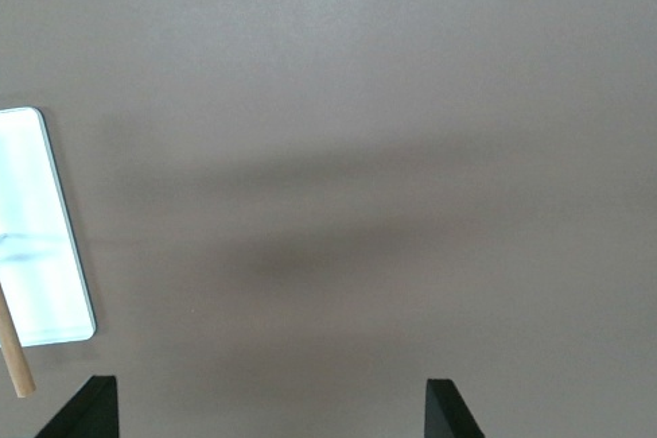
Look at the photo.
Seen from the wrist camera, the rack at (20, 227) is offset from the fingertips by 27 cm to the left.
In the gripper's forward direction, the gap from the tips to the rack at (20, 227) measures 34 cm.
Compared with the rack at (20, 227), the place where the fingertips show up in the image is lower.
